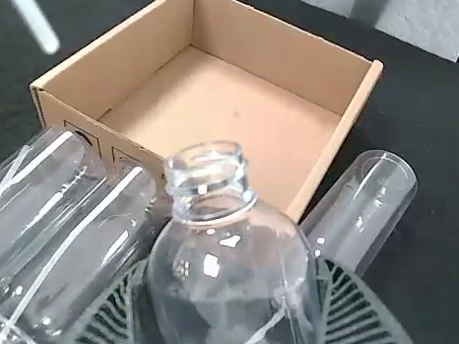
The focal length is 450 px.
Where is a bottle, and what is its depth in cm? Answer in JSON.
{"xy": [233, 288], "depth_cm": 10.0}
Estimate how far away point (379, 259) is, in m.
0.264
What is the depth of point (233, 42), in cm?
32.9
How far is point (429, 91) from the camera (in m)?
0.366
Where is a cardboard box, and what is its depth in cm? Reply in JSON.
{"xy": [200, 67], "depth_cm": 33.3}
